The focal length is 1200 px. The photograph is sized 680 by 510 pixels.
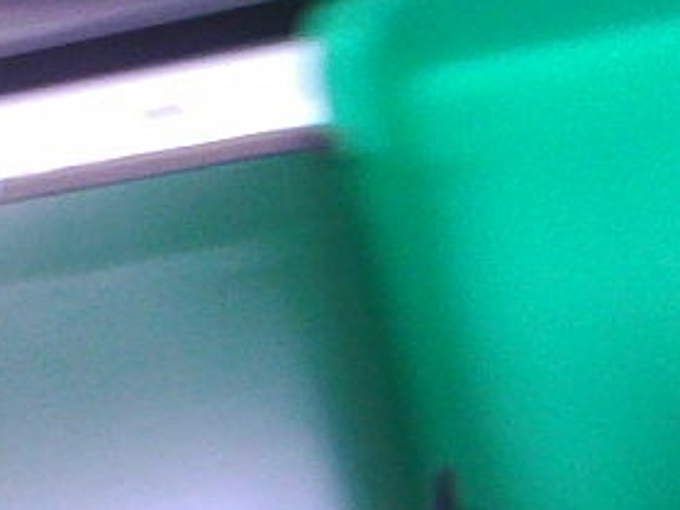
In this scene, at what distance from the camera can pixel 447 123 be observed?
0.323 metres

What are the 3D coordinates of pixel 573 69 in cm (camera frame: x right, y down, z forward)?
(6.3, -5.0, 32.5)

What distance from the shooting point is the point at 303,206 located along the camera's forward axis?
0.256 metres

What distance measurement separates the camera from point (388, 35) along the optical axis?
1.004ft

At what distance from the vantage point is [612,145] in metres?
0.321

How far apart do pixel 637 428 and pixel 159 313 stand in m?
0.129

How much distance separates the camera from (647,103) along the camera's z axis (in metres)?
0.322

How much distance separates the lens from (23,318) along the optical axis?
0.257 metres

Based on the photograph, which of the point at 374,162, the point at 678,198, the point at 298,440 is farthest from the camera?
the point at 678,198

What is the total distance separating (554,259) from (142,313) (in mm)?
117

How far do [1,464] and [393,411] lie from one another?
0.272ft

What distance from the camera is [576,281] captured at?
0.315 m

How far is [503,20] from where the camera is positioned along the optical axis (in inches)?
12.40

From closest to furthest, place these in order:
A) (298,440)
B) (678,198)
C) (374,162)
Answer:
(298,440), (374,162), (678,198)

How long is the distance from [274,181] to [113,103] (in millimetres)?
59

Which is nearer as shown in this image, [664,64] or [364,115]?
[364,115]

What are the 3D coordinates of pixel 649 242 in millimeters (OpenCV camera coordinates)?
(81, -3, 315)

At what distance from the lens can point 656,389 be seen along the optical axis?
12.08 inches

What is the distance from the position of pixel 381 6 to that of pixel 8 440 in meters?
0.138

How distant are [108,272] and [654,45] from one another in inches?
6.34

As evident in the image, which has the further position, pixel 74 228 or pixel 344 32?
pixel 344 32

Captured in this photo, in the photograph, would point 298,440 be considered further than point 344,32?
No

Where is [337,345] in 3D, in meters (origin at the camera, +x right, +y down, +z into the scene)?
(-0.001, 0.019, 0.249)
